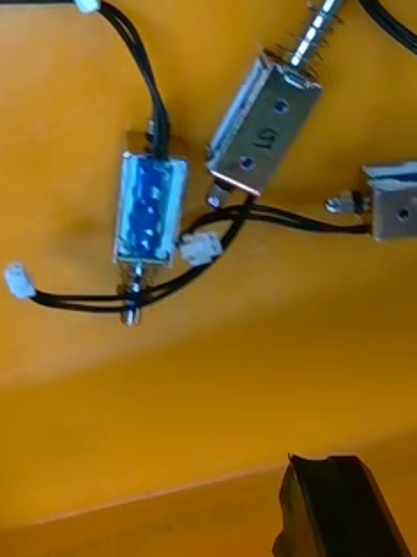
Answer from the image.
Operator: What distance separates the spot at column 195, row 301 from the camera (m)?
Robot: 0.195
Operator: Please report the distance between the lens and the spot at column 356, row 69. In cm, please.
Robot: 16.3
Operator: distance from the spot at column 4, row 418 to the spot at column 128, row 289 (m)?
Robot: 0.065
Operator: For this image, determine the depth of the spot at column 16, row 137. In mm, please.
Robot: 169
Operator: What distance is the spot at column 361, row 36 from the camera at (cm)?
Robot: 15.9
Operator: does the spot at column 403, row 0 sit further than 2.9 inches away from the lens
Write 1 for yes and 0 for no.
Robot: 1
